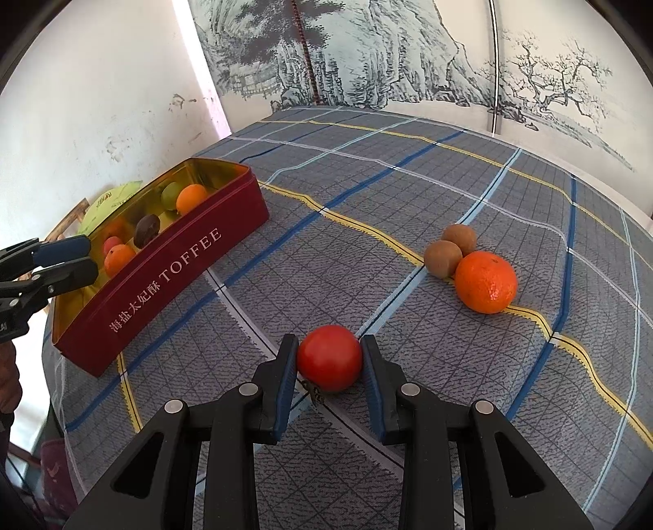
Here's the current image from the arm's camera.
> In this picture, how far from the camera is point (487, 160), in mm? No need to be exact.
Approx. 253 millimetres
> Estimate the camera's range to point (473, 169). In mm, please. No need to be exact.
Approx. 239 millimetres
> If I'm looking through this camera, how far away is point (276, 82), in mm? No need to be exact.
Approx. 619 millimetres
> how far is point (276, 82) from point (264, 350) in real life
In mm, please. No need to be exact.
Approx. 831 millimetres
